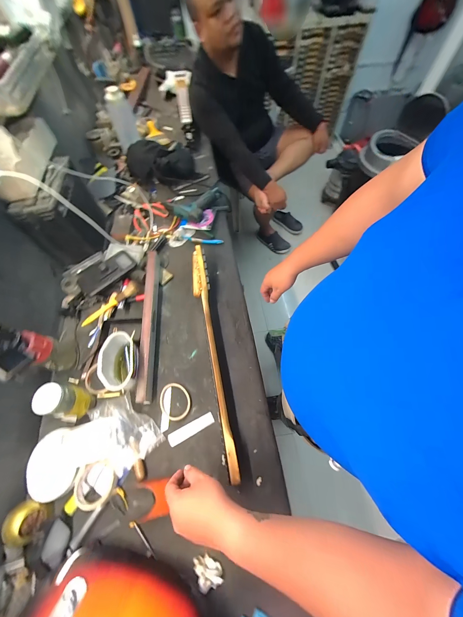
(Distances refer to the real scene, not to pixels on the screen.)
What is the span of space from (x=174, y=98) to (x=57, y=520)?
1.848 metres

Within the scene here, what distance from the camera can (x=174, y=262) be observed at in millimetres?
821

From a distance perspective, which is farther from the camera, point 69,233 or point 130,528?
point 69,233

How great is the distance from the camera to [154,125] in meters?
1.089

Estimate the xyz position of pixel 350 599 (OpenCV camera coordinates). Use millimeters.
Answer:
(131, 322, 249)

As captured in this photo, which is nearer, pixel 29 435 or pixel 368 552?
pixel 368 552

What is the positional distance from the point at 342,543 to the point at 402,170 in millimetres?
513

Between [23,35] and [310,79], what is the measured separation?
79.38 inches

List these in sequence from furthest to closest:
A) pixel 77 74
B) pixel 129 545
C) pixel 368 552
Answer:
pixel 77 74
pixel 129 545
pixel 368 552

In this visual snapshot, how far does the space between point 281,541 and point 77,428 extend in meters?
0.523

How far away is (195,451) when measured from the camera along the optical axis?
555mm

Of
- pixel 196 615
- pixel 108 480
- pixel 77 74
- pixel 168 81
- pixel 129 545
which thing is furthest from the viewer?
pixel 168 81

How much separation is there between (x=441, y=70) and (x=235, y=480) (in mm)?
2202

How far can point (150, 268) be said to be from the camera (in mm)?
742

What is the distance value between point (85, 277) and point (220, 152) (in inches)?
39.92

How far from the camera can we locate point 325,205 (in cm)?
206.6

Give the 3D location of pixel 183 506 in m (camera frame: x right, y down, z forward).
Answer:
(-0.076, 0.315, 0.359)

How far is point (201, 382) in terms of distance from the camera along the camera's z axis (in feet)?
2.062

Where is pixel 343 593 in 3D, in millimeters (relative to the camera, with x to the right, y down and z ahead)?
(126, 321, 254)

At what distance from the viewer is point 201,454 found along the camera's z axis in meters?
0.555

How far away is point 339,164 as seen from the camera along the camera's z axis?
1762 mm

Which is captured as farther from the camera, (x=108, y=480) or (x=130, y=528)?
(x=108, y=480)

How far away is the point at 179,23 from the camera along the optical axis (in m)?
1.755
